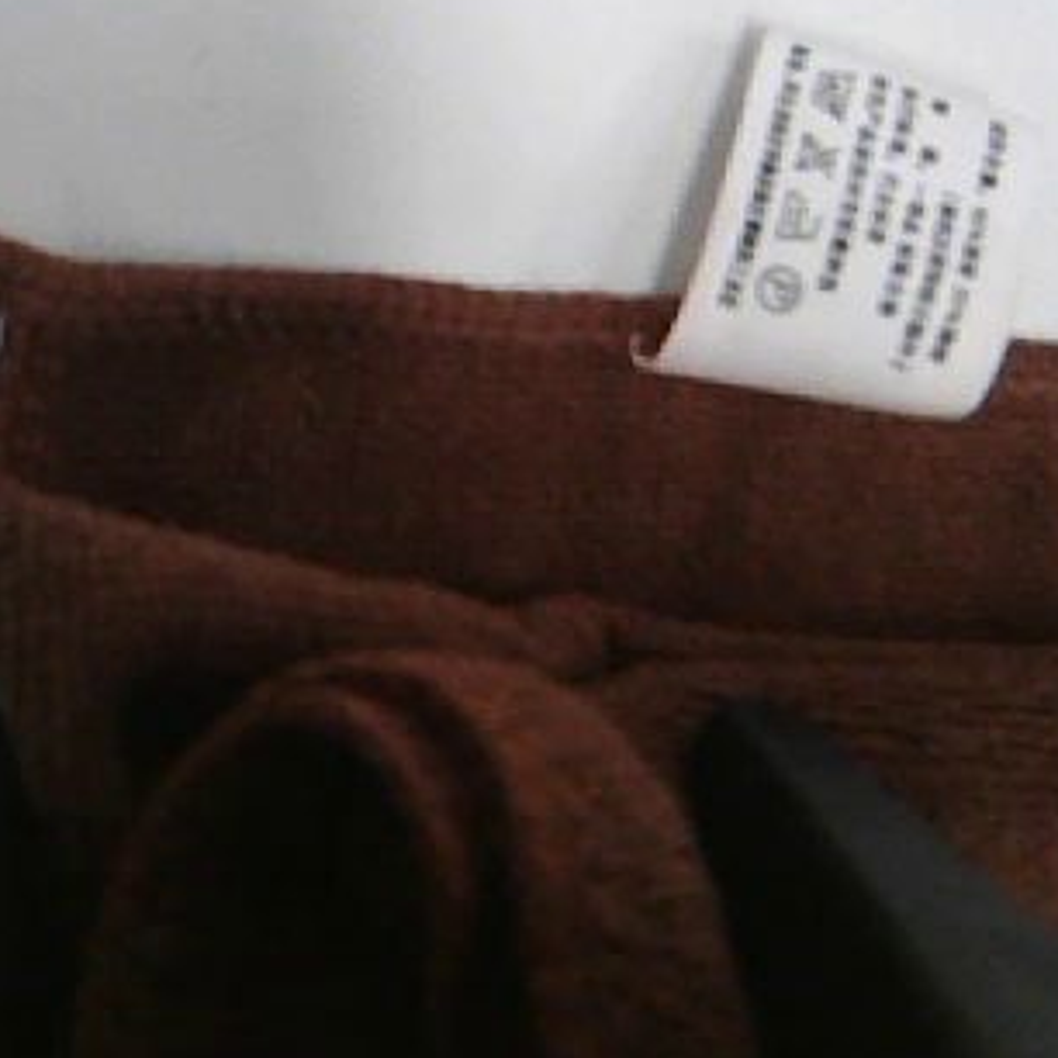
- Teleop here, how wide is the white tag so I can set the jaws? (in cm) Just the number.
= 2.6
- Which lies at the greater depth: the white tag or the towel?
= white tag
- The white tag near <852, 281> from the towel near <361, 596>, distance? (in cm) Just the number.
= 5.3
